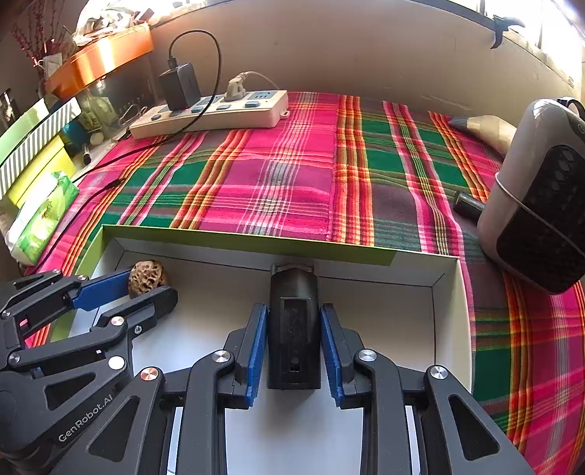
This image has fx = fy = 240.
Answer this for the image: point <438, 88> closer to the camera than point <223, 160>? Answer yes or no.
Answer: No
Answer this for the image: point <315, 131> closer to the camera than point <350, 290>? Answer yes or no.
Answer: No
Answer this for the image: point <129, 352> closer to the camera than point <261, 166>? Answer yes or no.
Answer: Yes
